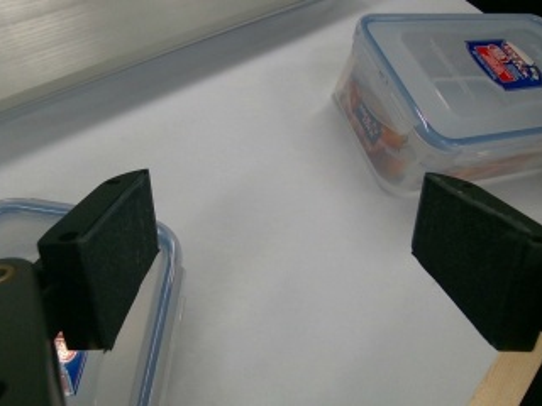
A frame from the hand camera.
How far from the camera would you say the small container at column 151, row 318 is?
1. 0.342 m
2. 0.619 m
3. 0.189 m
Answer: 3
Which one is closer to the lens, the spot at column 507, row 281 or the spot at column 176, row 207, in this image?
1. the spot at column 176, row 207
2. the spot at column 507, row 281
Answer: 2
Tell me the distance between the spot at column 124, row 39 and the small container at column 151, row 318.
1. 0.123 m
2. 0.071 m
3. 0.042 m
4. 0.212 m
Answer: 4
